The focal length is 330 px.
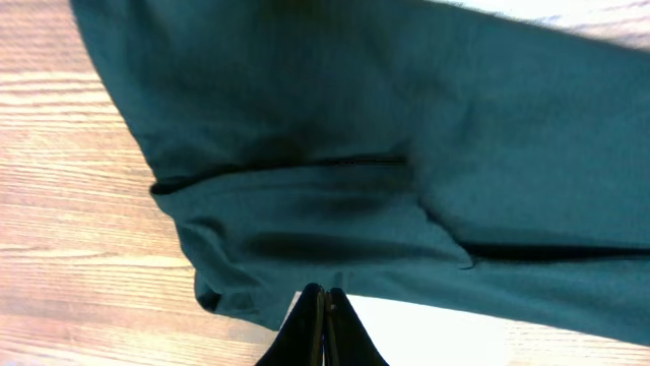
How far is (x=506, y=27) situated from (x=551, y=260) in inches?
6.50

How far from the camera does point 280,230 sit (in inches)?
9.83

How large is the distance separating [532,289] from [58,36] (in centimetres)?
36.3

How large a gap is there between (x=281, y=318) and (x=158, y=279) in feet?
0.41

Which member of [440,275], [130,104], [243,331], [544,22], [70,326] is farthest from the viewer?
[70,326]

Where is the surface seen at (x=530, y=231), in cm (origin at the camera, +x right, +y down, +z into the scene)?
(14.0, 3.2, 22.4)

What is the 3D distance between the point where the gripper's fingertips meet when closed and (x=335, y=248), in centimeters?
15.7

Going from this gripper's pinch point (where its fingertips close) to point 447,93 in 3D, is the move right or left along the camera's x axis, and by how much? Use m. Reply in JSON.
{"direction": "right", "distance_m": 0.068}

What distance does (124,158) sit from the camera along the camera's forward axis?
0.787ft

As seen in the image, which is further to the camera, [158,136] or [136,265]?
[136,265]

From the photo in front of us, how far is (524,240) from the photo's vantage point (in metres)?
0.23

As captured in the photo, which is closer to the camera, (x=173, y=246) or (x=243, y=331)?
(x=173, y=246)

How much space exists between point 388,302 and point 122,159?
9.47 inches

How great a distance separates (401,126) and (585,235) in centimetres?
14.8

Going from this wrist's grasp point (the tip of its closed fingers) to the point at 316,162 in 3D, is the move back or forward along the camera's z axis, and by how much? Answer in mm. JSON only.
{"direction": "forward", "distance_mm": 124}

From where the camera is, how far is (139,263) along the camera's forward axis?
30.5cm

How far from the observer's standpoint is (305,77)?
18.9 cm

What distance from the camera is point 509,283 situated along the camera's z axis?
24.6 centimetres

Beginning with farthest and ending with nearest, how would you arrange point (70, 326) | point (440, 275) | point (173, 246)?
point (70, 326)
point (173, 246)
point (440, 275)

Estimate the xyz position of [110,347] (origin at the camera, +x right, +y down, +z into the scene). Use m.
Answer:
(-0.265, 0.199, 0.399)

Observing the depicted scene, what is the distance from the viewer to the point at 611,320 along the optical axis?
0.25m

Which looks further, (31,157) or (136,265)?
(136,265)

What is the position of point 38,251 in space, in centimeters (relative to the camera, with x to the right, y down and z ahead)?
(-27.9, 6.5, 31.6)

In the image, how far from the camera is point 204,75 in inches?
7.75

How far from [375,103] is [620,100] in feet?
0.42

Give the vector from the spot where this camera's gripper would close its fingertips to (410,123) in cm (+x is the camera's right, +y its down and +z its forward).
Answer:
(5.1, -7.0, 10.0)

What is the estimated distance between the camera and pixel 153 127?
8.59 inches
